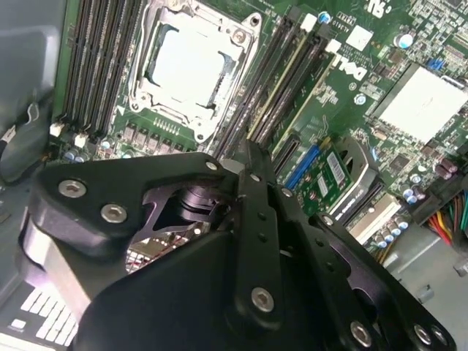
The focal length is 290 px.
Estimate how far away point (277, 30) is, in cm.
19.1
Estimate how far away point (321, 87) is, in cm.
20.9
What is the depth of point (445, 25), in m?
0.182
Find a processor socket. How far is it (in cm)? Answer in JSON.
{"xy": [195, 53], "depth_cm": 19.6}
